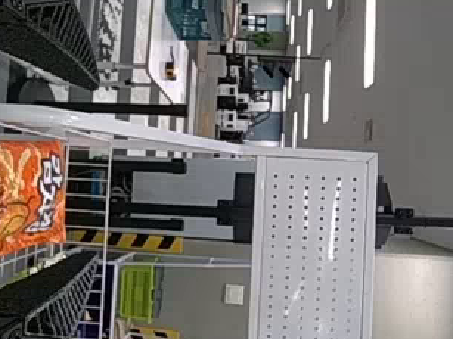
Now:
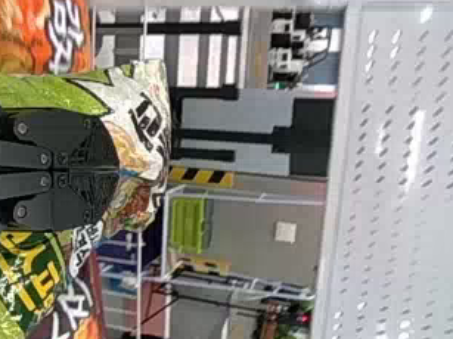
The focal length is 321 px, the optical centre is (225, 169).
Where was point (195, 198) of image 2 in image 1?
[145, 266]
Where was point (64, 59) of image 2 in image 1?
[48, 201]
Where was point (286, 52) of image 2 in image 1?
[232, 113]
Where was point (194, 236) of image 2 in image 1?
[144, 306]
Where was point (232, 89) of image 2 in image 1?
[180, 163]
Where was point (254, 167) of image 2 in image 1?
[202, 234]
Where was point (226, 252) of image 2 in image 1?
[177, 319]
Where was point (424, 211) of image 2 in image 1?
[319, 299]
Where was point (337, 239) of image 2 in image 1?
[259, 324]
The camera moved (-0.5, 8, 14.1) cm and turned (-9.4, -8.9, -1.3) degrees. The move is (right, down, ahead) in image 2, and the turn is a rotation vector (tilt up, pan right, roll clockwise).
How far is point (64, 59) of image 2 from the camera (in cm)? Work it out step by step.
Same point in image 1: (48, 201)
Lens distortion: small
With the camera's turn undone = (48, 201) rotated by (9.4, 8.9, 1.3) degrees = (109, 145)
Disparity in y = 145 - 59 = 86 px
Pixels from centre = 145 - 169 = -24 px
Depth = (focal length · move down - pixels from centre · move ahead) / disparity = (321 · 8 - (-24) · 14.1) / 86 = (2568 - (-338.4)) / 86 = 2906.4 / 86 = 33.8 cm
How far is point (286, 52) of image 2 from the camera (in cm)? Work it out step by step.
Same point in image 1: (232, 113)
Lens distortion: small
With the camera's turn undone = (232, 113) rotated by (9.4, 8.9, 1.3) degrees = (286, 56)
Disparity in y = 56 - 52 = 4 px, too small to triangulate
Depth by eye ≈ 942.7 cm
